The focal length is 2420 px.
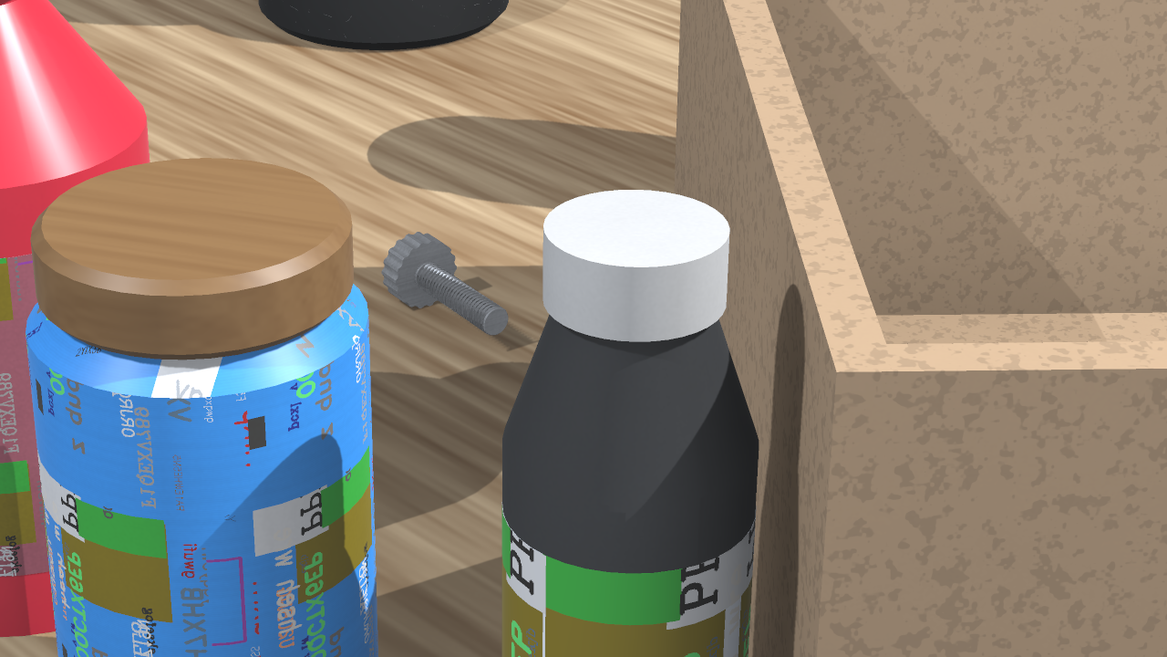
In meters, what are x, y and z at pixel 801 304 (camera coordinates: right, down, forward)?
(0.036, -0.004, 0.399)

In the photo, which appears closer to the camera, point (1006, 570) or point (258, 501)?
point (1006, 570)

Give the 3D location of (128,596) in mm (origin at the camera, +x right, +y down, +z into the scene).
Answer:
(-81, 47, 428)

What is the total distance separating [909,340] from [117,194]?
260mm

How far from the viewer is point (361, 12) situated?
814 mm

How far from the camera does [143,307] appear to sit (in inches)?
15.86

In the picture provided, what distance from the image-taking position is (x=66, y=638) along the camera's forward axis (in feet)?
1.463

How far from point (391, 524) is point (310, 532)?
121 millimetres

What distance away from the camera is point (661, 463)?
15.22 inches

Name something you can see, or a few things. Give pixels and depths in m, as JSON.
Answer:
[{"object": "bolt", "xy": [434, 280], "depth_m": 0.637}, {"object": "jar", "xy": [203, 415], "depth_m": 0.410}]

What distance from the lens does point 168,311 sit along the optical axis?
0.403 metres

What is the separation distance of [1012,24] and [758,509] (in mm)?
198

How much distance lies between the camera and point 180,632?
42.9 centimetres

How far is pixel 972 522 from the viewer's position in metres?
0.377

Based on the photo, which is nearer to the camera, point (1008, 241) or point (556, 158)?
point (1008, 241)

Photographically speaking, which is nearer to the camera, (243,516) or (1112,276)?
(243,516)

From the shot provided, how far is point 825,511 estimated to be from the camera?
1.232 feet

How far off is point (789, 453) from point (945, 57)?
0.221 metres
